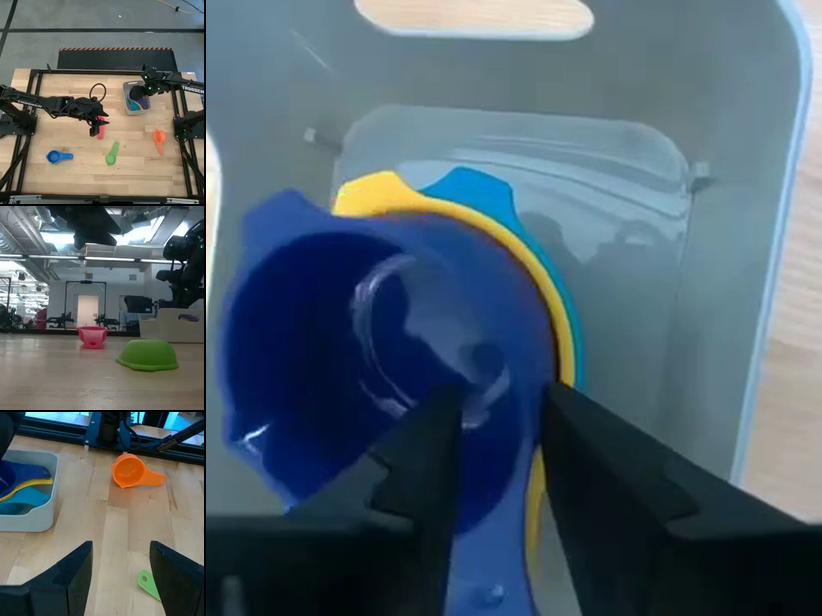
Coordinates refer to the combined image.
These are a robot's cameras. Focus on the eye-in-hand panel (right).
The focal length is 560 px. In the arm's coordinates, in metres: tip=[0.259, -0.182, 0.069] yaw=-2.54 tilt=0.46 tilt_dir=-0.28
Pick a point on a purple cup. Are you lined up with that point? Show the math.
Purple cup: pixel (355, 370)
Where the gripper would land: (559, 358)
Gap right in the image ≈ -0.041 m
Gap up in the image ≈ 0.002 m
Image right, in the arm's axes = (cos(yaw), sin(yaw)) = (cos(-2.54), sin(-2.54)) = (-0.824, -0.566)
Image up, in the arm's axes = (-sin(yaw), cos(yaw)) = (0.566, -0.824)
Move = gap right × image right + gap up × image up = -0.041 × (-0.824, -0.566) + 0.002 × (0.566, -0.824) = (0.035, 0.022) m
Target = tip + move = (0.259, -0.182) + (0.035, 0.022) = (0.294, -0.160) m
Distance to move = √(0.035² + 0.022²) = 0.041 m
Lined up (within 0.02 m)? 0.041 ≥ 0.02, so no
